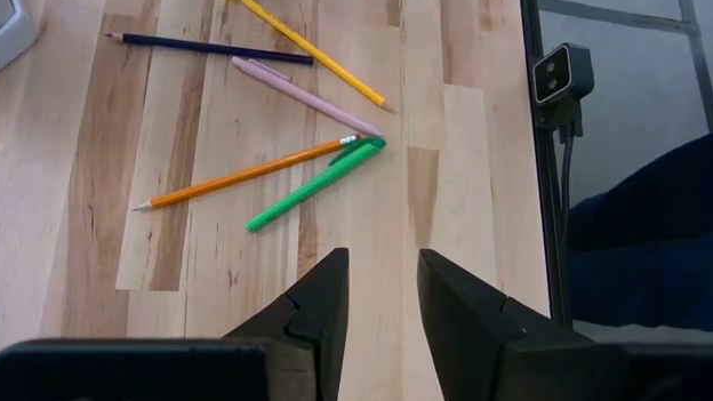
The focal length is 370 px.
**Question:** please estimate depth for the spot at pixel (339, 83)
Tell me briefly.
**Answer:** Along the camera's viewing axis, the spot at pixel (339, 83) is 13.7 inches out.

**Question:** please estimate depth for the spot at pixel (8, 61)
Tell me briefly.
**Answer:** Along the camera's viewing axis, the spot at pixel (8, 61) is 11.4 inches out.

**Question:** please estimate depth for the spot at pixel (698, 105)
Tell me briefly.
**Answer:** Along the camera's viewing axis, the spot at pixel (698, 105) is 64.1 inches out.

